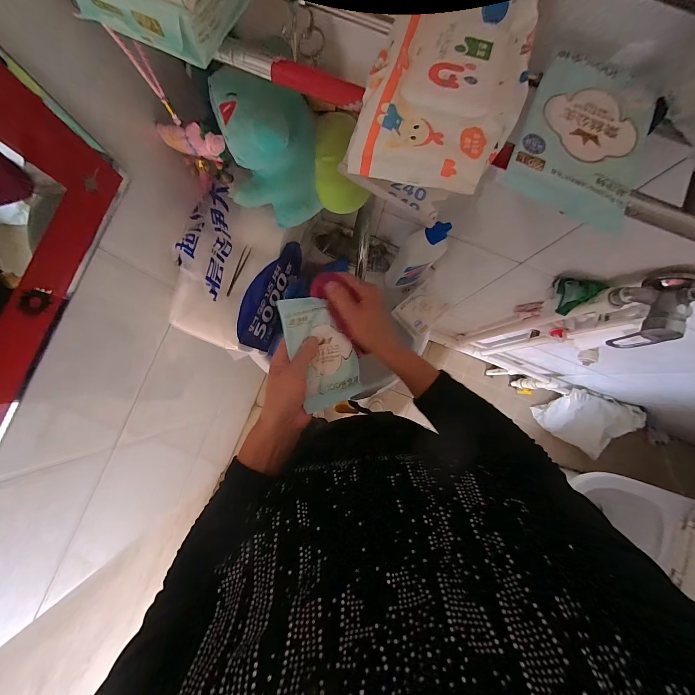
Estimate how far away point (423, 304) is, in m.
0.662
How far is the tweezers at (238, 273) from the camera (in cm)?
50.5
